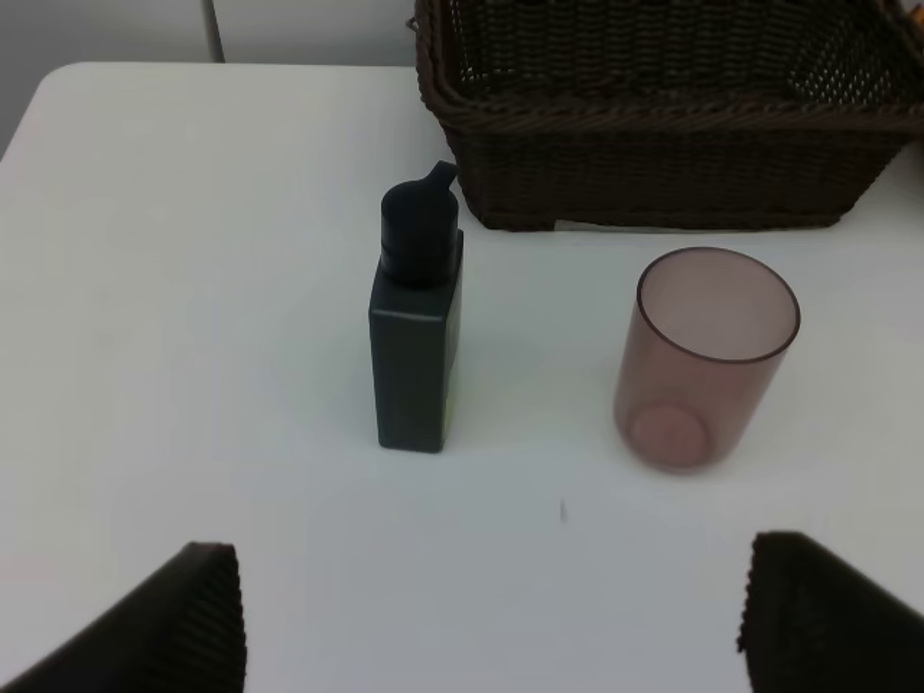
(1) Length of the pink-brown cup near (716, 318) (longest side)? Give it in centimeters.
Solution: 10.8 centimeters
(2) Does the width of the pink-brown cup near (716, 318) exceed 3 centimeters? (Y/N)
Solution: Y
(3) How far is it from the dark basket near (682, 114) over to the pink-brown cup near (716, 318)? Give it in centimeters.
Solution: 12.0 centimeters
